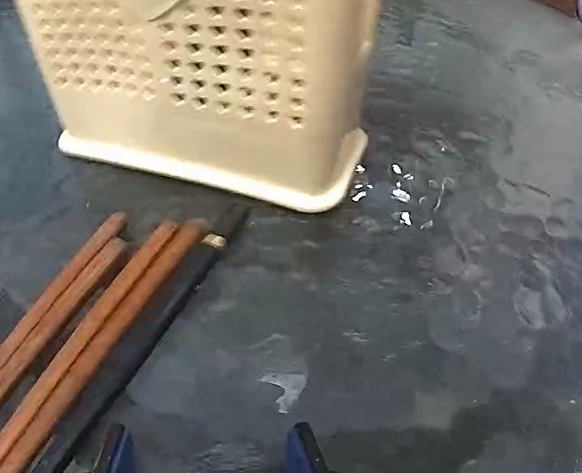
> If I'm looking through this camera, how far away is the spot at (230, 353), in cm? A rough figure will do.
about 15 centimeters
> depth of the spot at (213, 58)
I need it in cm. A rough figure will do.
about 16 centimeters
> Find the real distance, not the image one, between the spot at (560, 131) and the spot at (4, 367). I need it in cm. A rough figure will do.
about 30 centimeters
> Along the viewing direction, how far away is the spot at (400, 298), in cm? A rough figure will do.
about 17 centimeters
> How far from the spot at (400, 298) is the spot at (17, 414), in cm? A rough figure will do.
about 13 centimeters
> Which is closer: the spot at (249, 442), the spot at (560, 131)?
the spot at (249, 442)
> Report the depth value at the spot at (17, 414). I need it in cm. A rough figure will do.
about 12 centimeters
